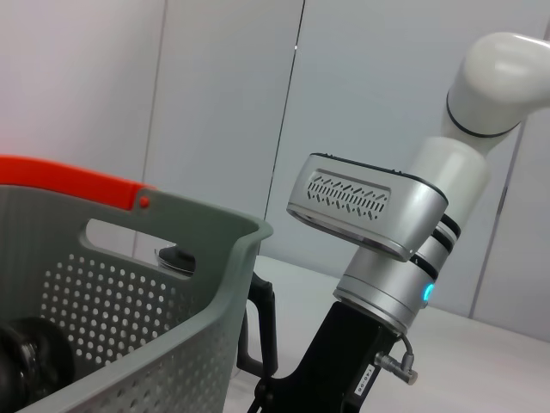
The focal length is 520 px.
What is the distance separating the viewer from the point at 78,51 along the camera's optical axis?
504mm

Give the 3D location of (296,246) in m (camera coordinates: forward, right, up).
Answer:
(0.989, 0.050, -0.069)

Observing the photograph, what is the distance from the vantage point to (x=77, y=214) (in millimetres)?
441

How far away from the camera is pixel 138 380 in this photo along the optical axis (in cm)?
23.6

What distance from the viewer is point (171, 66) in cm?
100.7

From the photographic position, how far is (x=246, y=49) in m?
0.94

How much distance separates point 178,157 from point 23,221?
0.60 metres

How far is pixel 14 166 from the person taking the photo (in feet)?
1.44

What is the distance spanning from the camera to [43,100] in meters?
0.48

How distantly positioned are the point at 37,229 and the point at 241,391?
0.24 metres

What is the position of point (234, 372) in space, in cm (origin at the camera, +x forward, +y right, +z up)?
(54.3, -3.7, -16.9)

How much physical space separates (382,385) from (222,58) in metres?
0.64

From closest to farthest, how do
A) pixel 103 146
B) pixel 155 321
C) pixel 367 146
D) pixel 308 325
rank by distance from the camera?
pixel 155 321, pixel 103 146, pixel 308 325, pixel 367 146

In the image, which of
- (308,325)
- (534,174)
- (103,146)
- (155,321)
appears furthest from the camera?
(534,174)

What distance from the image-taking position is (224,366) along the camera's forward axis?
1.121ft

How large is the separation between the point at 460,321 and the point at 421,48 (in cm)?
44.6

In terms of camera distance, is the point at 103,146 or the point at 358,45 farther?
the point at 358,45

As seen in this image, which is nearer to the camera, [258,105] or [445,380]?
[445,380]

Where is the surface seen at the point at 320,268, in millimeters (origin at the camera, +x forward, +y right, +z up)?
(971, 95, -108)

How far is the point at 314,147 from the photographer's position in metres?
0.95

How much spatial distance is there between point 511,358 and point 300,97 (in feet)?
1.79

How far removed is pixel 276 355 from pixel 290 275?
1.294 feet
